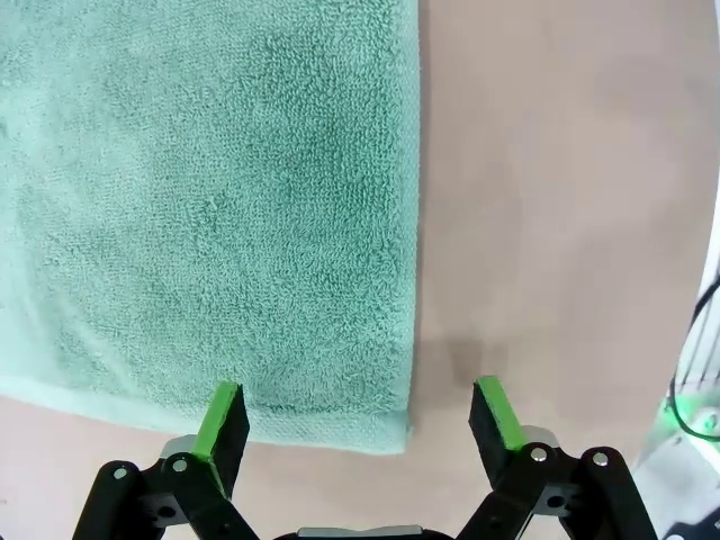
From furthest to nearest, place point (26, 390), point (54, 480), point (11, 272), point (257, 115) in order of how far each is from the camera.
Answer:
point (54, 480)
point (26, 390)
point (11, 272)
point (257, 115)

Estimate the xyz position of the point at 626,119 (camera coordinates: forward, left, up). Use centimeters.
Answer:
(11.4, -9.4, 5.5)

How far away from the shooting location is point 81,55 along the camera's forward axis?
0.112 meters

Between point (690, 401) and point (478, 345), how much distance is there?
0.356 meters

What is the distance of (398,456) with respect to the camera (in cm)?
16.7

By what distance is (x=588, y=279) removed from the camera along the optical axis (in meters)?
0.135

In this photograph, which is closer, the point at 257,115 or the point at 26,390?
the point at 257,115

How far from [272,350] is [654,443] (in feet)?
1.357

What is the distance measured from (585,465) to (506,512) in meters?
0.027

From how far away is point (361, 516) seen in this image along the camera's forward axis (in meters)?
0.184

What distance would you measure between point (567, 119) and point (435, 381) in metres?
0.107

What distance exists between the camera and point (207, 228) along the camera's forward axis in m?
0.134

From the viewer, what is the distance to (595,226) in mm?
128

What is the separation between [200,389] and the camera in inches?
6.27

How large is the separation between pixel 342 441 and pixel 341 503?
4.4 cm

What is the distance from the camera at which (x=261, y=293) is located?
0.468ft

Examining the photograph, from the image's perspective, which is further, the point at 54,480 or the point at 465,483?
the point at 54,480

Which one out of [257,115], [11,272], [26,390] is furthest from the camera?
[26,390]

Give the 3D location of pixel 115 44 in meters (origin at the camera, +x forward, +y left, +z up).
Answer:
(0.111, 0.088, 0.084)

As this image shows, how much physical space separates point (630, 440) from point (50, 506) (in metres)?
0.400

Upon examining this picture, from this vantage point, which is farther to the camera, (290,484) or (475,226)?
(290,484)

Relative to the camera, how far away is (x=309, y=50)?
11.2 cm

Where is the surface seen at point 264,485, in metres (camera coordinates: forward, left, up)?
(0.179, 0.046, -0.102)
